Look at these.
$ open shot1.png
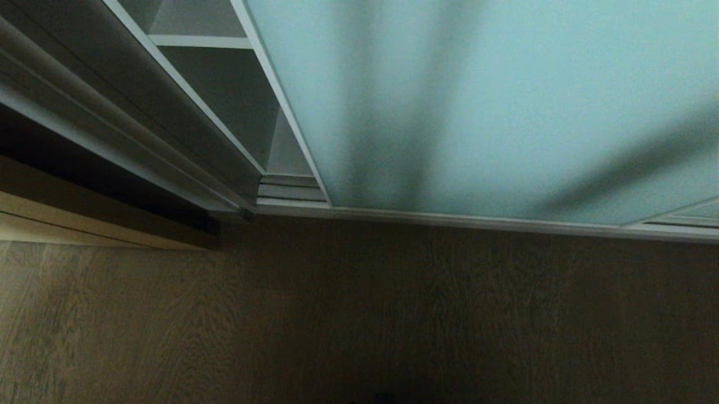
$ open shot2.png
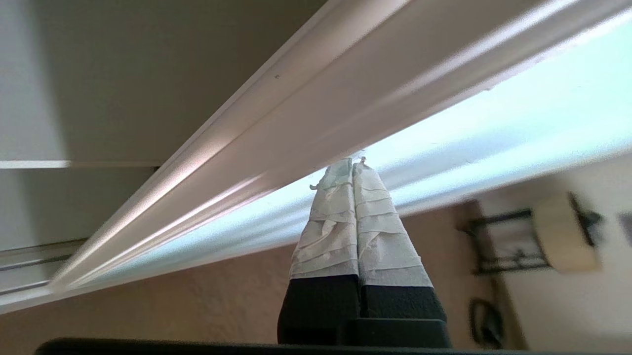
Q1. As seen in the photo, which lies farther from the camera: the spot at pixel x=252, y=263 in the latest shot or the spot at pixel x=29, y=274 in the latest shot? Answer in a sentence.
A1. The spot at pixel x=252, y=263 in the latest shot is the farther one.

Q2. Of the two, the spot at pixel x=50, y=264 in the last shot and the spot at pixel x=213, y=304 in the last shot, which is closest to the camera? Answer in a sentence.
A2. The spot at pixel x=50, y=264 in the last shot is closest.

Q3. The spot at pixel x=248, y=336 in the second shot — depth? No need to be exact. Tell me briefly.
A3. Estimated at 89 cm.

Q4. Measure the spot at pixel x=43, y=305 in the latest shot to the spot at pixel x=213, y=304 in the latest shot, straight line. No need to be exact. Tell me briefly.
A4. Roughly 36 cm.

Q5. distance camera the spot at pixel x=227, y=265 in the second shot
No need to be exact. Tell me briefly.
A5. Estimated at 91 cm.

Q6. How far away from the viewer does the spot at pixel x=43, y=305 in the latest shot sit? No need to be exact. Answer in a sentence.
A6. It's roughly 63 cm from the lens.

